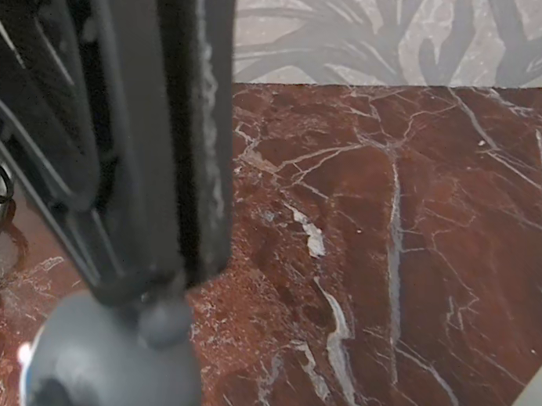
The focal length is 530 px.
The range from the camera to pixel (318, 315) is 37.2 centimetres.
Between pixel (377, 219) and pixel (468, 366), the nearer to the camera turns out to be pixel (468, 366).
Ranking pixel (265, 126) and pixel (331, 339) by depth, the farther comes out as pixel (265, 126).
